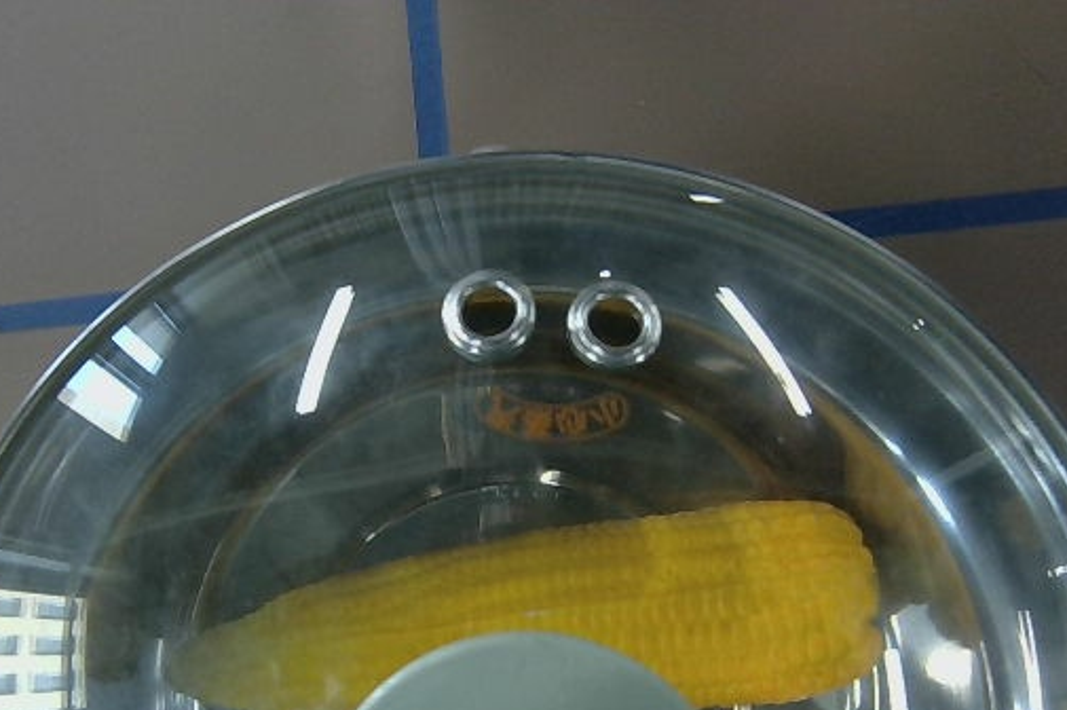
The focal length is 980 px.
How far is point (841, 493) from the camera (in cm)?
23.3
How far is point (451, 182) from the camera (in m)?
0.19
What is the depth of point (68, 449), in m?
0.20
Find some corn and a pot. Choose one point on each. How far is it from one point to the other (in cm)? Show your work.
Corn: at (744, 601), depth ≈ 22.7 cm
Pot: at (438, 356), depth ≈ 23.6 cm
Offset across the image ≈ 9.2 cm
Depth offset = 23.6 - 22.7 = 0.9 cm
Distance = √(offset across the image² + depth offset²) = √(9.2² + 0.9²) = 9.2 cm
